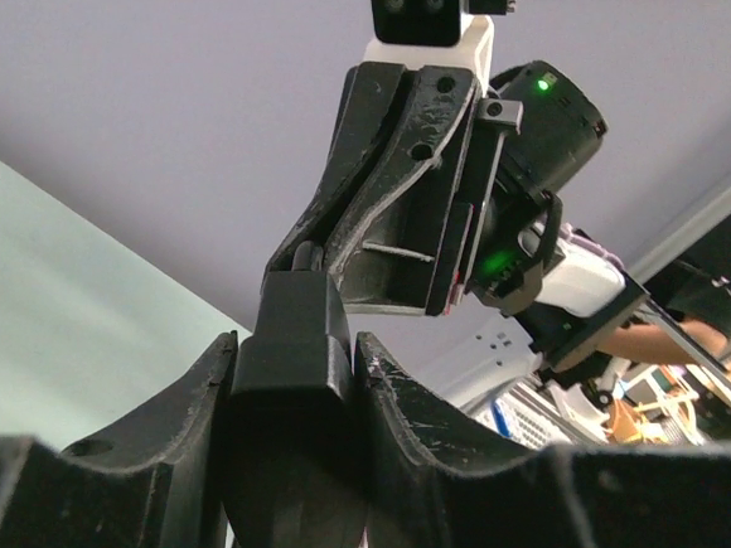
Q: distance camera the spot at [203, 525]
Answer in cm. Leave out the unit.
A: 8.8
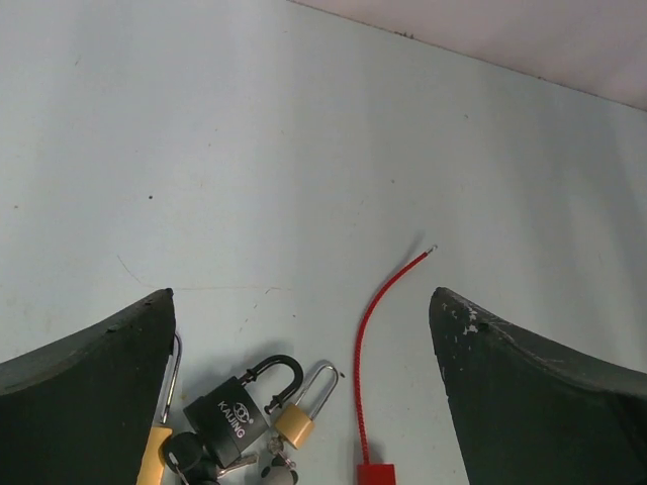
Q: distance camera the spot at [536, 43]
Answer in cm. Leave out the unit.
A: 68.7
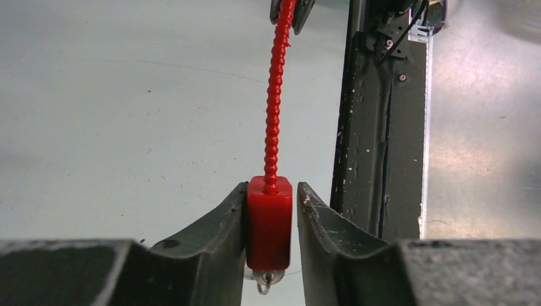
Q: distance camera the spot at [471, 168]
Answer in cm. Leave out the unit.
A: 43.6
